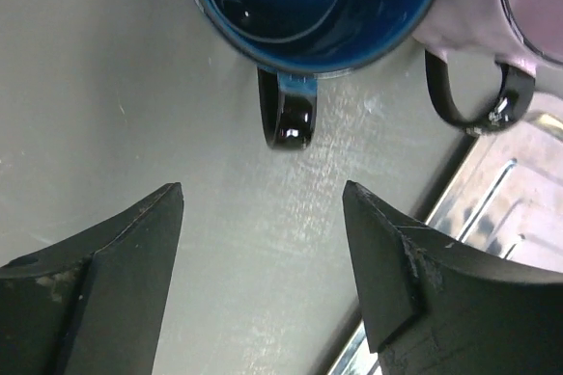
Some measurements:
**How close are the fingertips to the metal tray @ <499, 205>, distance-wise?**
approximately 20.1 cm

